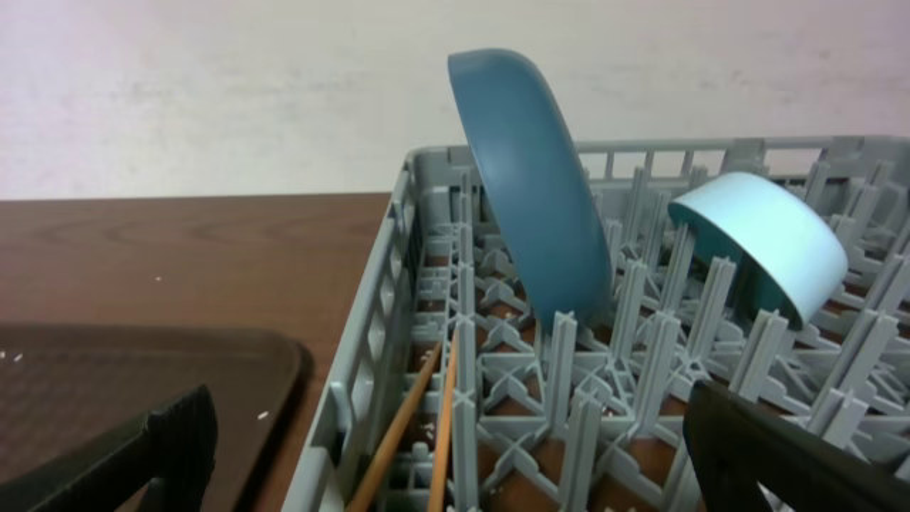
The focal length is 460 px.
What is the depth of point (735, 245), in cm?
28.6
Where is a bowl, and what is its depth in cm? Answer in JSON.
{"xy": [762, 233], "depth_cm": 26.8}
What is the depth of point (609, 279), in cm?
26.1
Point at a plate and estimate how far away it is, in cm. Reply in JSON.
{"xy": [533, 185], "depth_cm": 22.6}
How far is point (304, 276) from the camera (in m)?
0.449
